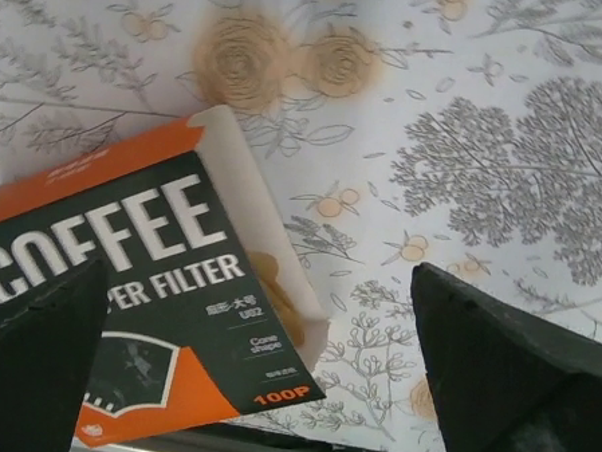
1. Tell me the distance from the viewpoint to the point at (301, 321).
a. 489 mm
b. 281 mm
b. 281 mm
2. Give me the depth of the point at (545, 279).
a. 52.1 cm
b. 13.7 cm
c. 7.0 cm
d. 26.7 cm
d. 26.7 cm
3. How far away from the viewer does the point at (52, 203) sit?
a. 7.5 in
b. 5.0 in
a. 7.5 in
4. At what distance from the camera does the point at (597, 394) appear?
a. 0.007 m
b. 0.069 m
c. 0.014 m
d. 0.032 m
b. 0.069 m
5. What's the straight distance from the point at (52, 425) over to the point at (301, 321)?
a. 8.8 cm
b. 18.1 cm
b. 18.1 cm
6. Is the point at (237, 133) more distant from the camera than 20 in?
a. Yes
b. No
b. No
